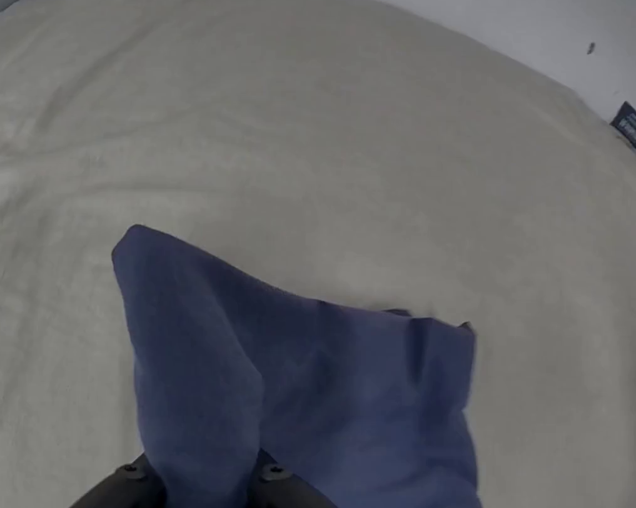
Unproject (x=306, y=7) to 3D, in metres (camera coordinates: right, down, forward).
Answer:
(0.014, -0.458, 0.571)

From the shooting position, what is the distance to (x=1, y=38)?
13.65 inches

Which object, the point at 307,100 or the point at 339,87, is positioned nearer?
the point at 307,100

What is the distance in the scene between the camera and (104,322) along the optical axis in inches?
7.40

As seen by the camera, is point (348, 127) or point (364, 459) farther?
point (348, 127)

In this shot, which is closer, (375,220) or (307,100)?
(375,220)

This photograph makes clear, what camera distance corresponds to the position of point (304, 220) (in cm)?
27.2

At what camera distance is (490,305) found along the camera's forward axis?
0.946 ft

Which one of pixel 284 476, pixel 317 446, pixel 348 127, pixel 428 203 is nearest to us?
pixel 284 476

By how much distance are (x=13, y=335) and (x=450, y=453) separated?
0.289 metres

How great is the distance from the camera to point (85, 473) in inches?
5.38

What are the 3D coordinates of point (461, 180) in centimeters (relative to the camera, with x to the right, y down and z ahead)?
(15.5, -7.8, 36.1)

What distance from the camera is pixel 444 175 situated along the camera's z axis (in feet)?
1.167

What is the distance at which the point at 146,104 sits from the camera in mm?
300

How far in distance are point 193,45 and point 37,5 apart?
0.432 metres

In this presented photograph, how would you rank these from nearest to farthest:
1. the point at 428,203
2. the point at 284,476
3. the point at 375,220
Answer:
the point at 284,476, the point at 375,220, the point at 428,203

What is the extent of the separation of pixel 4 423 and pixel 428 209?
0.364 metres

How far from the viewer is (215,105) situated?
320 millimetres

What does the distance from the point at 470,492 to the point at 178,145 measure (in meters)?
0.336

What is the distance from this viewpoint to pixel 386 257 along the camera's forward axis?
277 mm

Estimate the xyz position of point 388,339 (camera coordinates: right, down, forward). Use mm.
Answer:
(44, 49, 208)

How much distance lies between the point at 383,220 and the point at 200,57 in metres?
0.286

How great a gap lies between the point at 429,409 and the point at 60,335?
0.236 metres
